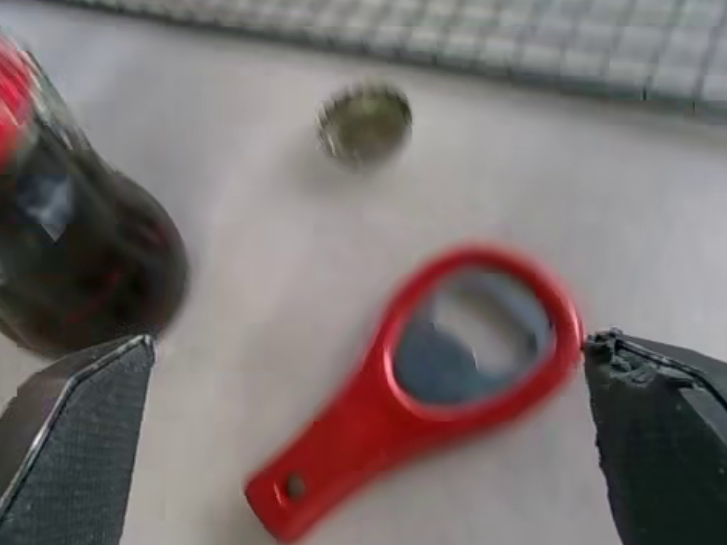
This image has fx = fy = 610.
pixel (474, 53) depth from viewpoint ... 199 mm
camera distance the loose cap located at (363, 121) minus the red bottle opener located at (420, 383) ... 41 mm
nearer of pixel (459, 51) and pixel (377, 445) ... pixel (377, 445)
farther of pixel (449, 220) and pixel (114, 431) ... pixel (449, 220)
pixel (556, 31) depth estimate ... 197 mm
the red bottle opener located at (420, 383) to the loose cap located at (363, 121) straight line ... 86 mm
